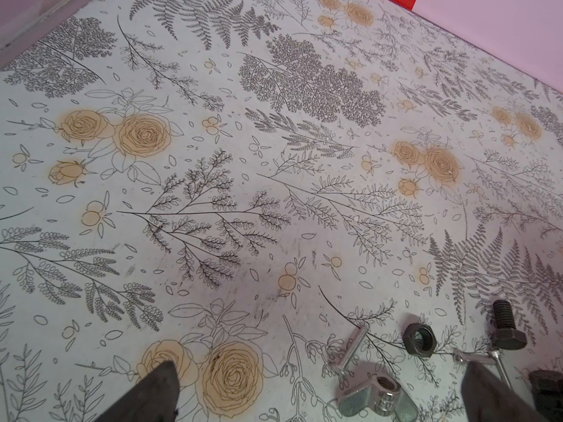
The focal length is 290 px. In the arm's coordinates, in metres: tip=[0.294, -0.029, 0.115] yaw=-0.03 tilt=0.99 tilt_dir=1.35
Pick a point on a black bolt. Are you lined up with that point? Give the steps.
Black bolt: at (507, 337)
Going straight down, the gripper lands at: (278, 373)
Gap right in the picture ~ 0.173 m
Gap up in the picture ~ 0.022 m
Picture right, in the arm's axes = (cos(yaw), sin(yaw)) = (cos(-0.03), sin(-0.03)) = (1.000, -0.030)
Picture up, in the arm's axes = (-sin(yaw), cos(yaw)) = (0.030, 1.000)
Move = gap right * picture right + gap up * picture up = 0.173 * (1.000, -0.030) + 0.022 * (0.030, 1.000) = (0.174, 0.017) m
Target = tip + move = (0.294, -0.029) + (0.174, 0.017) = (0.468, -0.012) m
Distance to move = sqrt(0.174**2 + 0.017**2) = 0.175 m
Lined up (within 0.02 m)? 0.175 >= 0.02, so no
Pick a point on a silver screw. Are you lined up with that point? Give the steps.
Silver screw: at (341, 364)
Going straight down, the gripper lands at: (278, 373)
Gap right in the picture ~ 0.042 m
Gap up in the picture ~ 0.004 m
Picture right, in the arm's axes = (cos(yaw), sin(yaw)) = (cos(-0.03), sin(-0.03)) = (1.000, -0.030)
Picture up, in the arm's axes = (-sin(yaw), cos(yaw)) = (0.030, 1.000)
Move = gap right * picture right + gap up * picture up = 0.042 * (1.000, -0.030) + 0.004 * (0.030, 1.000) = (0.042, 0.003) m
Target = tip + move = (0.294, -0.029) + (0.042, 0.003) = (0.336, -0.026) m
Distance to move = sqrt(0.042**2 + 0.003**2) = 0.042 m
Lined up (within 0.02 m)? 0.042 >= 0.02, so no
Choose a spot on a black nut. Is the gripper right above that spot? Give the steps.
Black nut: at (418, 335)
Going straight down, the gripper lands at: (278, 373)
Gap right in the picture ~ 0.103 m
Gap up in the picture ~ 0.022 m
Picture right, in the arm's axes = (cos(yaw), sin(yaw)) = (cos(-0.03), sin(-0.03)) = (1.000, -0.030)
Picture up, in the arm's axes = (-sin(yaw), cos(yaw)) = (0.030, 1.000)
Move = gap right * picture right + gap up * picture up = 0.103 * (1.000, -0.030) + 0.022 * (0.030, 1.000) = (0.104, 0.019) m
Target = tip + move = (0.294, -0.029) + (0.104, 0.019) = (0.398, -0.010) m
Distance to move = sqrt(0.104**2 + 0.019**2) = 0.106 m
Lined up (within 0.02 m)? 0.106 >= 0.02, so no
